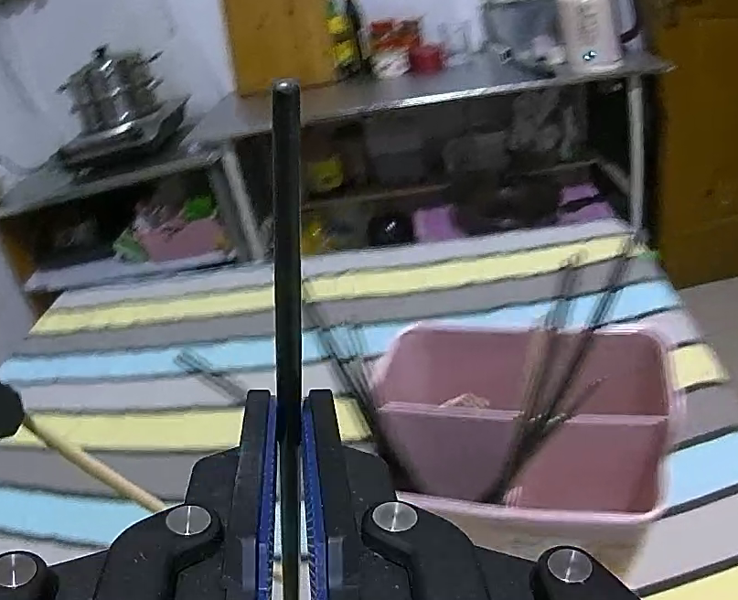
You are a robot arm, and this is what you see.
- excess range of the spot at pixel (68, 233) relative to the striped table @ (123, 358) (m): 0.9
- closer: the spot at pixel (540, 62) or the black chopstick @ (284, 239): black chopstick @ (284, 239)
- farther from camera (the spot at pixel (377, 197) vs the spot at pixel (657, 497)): spot at pixel (377, 197)
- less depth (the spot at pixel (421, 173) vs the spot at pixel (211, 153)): spot at pixel (211, 153)
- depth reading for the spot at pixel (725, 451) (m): 0.3
